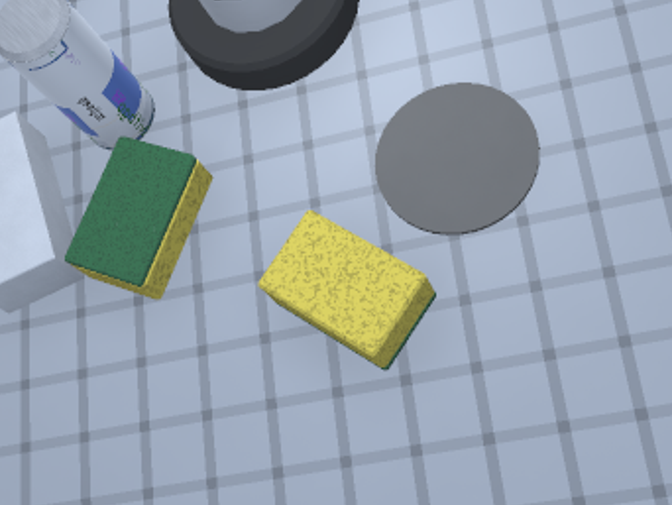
Query: Guess how far point (281, 44) is from the lens. Use meters. A rough figure will do.
Result: 0.70 m
Query: Distance between point (234, 83) and the coaster at (456, 158) please
Use meters. A rough figure will do.
Result: 0.17 m
Query: Find out if the coaster at (456, 158) is farther than 0.28 m from the camera
Result: yes
Query: Guess how far point (101, 221) is from the lens. Use meters. A rough figure will do.
Result: 0.69 m
Query: Report the depth value at point (246, 10). Use meters. A rough figure will do.
Result: 0.69 m
Query: So how far away from us is point (511, 166) in this picture in meters? A rough figure will do.
Result: 0.67 m
